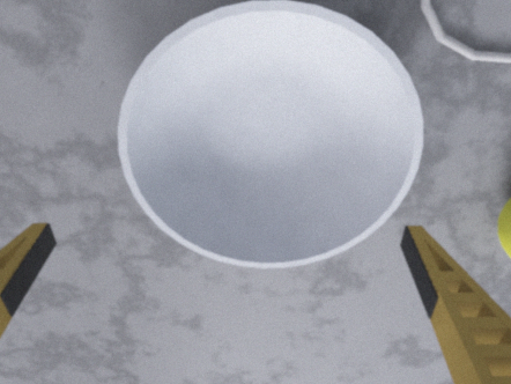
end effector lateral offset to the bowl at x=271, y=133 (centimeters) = 1.4 to the right
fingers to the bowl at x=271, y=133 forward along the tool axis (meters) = 0.058
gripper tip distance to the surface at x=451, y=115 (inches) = 4.3
